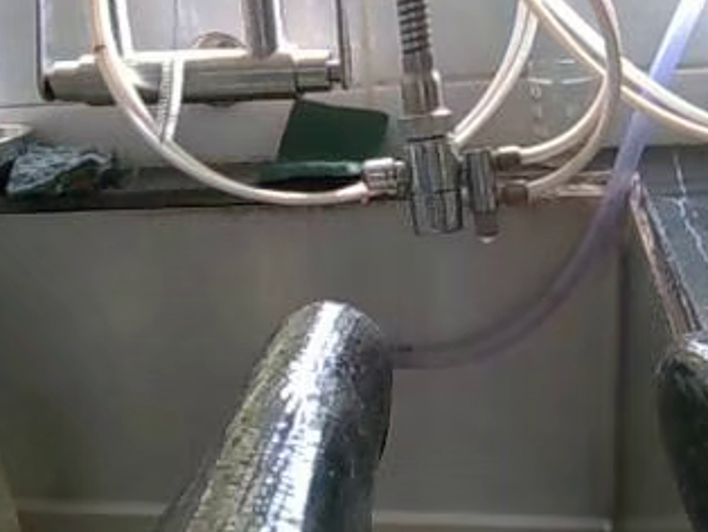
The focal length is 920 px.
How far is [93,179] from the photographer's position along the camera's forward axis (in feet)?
1.89

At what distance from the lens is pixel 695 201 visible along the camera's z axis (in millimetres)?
430

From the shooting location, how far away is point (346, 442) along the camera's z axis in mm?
72

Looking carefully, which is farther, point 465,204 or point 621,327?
point 621,327

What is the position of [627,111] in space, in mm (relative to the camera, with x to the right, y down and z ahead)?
(149, -84, 489)

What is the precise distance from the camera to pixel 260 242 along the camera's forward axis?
21.42 inches

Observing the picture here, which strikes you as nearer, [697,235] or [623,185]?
[697,235]

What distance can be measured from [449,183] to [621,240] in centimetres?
13.3

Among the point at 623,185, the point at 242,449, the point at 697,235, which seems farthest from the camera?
the point at 623,185

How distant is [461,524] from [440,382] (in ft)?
0.34

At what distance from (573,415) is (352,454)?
0.48 m

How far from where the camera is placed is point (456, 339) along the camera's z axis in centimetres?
53.6

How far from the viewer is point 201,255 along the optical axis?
555 millimetres

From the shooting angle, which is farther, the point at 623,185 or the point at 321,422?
the point at 623,185

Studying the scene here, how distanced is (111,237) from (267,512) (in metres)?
0.52

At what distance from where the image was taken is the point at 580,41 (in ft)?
1.47

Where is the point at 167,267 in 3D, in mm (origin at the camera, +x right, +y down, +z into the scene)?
(-115, 1, 562)

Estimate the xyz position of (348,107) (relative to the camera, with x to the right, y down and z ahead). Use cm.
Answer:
(-0.4, -9.8, 56.5)

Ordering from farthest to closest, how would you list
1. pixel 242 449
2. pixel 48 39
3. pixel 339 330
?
pixel 48 39 → pixel 339 330 → pixel 242 449

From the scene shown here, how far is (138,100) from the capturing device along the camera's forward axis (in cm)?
53.4

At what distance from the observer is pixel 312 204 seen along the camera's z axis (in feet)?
1.69

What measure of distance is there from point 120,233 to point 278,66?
5.58 inches

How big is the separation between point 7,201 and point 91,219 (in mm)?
59
